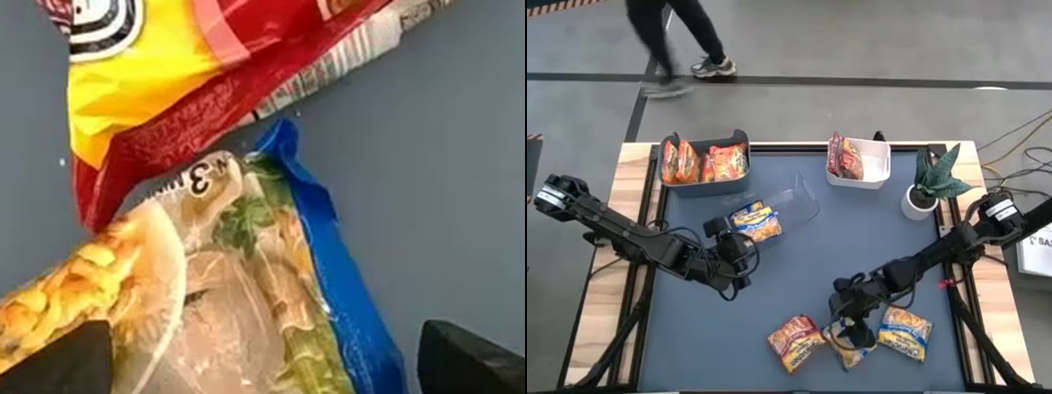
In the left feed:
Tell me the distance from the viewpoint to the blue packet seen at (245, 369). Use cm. ~10.1 cm
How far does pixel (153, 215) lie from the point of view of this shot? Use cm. ~11.3 cm
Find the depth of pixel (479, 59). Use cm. ~13.9 cm
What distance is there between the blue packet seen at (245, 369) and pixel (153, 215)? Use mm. ~32 mm
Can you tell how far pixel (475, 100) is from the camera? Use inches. ~5.4 in
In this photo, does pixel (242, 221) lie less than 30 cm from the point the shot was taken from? Yep
